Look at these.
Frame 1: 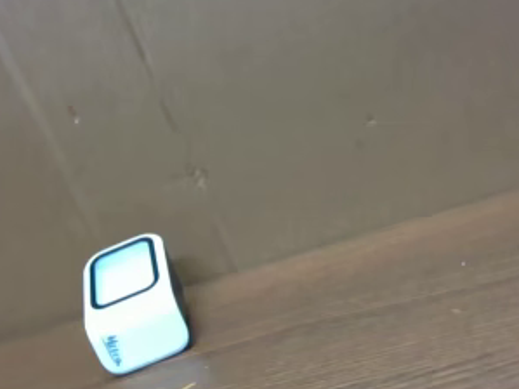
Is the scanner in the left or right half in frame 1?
Left.
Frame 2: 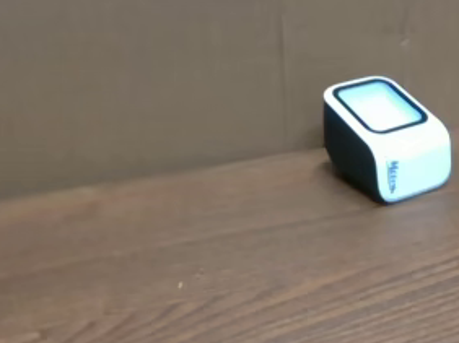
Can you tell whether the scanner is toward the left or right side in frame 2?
Right.
